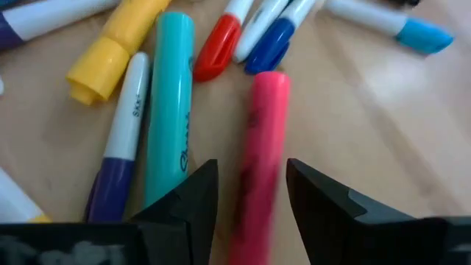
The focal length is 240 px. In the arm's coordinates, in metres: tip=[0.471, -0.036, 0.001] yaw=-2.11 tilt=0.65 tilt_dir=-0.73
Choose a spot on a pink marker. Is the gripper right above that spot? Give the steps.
Pink marker: pixel (259, 150)
Going straight down, the gripper lands at: (256, 172)
Error right in the image ≈ -0.001 m
Error up in the image ≈ 0.009 m
Image right, in the arm's axes = (cos(yaw), sin(yaw)) = (cos(-2.11), sin(-2.11)) = (-0.513, -0.858)
Image up, in the arm's axes = (-sin(yaw), cos(yaw)) = (0.858, -0.513)
Move = error right × image right + error up × image up = -0.001 × (-0.513, -0.858) + 0.009 × (0.858, -0.513) = (0.008, -0.004) m
Goal = tip + move = (0.471, -0.036) + (0.008, -0.004) = (0.479, -0.040) m
Distance to move = √(0.008² + (-0.004)²) = 0.009 m
Lined up (within 0.02 m)? 0.009 < 0.02, so yes
